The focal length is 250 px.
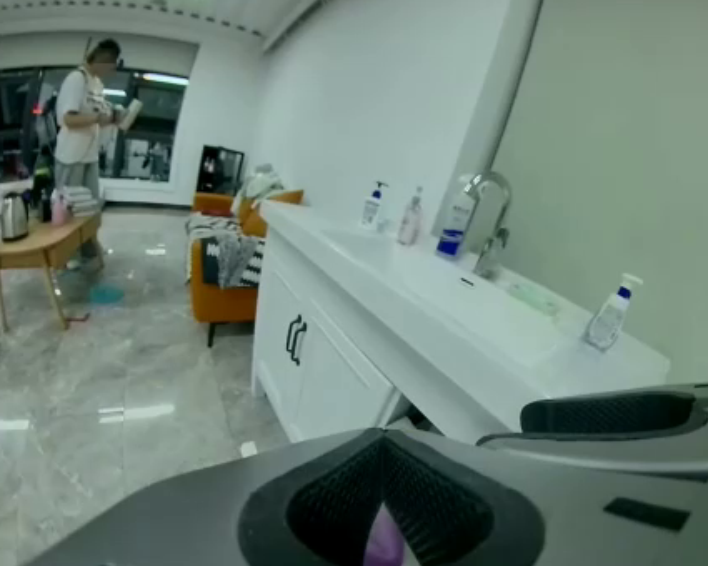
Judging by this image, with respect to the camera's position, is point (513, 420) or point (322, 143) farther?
point (322, 143)

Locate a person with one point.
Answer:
[94, 92]

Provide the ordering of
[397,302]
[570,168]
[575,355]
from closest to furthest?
[397,302] < [575,355] < [570,168]

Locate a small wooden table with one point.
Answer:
(40,242)

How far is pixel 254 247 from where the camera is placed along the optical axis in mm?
1100

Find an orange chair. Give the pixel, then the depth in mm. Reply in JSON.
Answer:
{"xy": [225, 307], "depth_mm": 1129}

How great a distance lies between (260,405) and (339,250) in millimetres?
869

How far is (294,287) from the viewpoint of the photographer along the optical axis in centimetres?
61.0

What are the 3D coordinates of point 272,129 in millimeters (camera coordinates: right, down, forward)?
(-885, -1644, 2467)

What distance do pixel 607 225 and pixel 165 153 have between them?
474.5 centimetres

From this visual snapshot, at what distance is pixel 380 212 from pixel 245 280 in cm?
67.2

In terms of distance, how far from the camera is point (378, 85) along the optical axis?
3.608ft

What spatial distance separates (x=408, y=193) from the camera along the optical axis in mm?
931

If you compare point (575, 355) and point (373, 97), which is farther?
point (373, 97)

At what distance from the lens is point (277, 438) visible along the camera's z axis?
0.827m

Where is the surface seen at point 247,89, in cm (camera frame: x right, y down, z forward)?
(-162.1, -289.4, 319.4)

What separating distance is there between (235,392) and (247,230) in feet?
3.686

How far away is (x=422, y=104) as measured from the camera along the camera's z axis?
87.9cm

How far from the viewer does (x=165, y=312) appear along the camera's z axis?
132.8 cm

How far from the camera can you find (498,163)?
0.803 meters
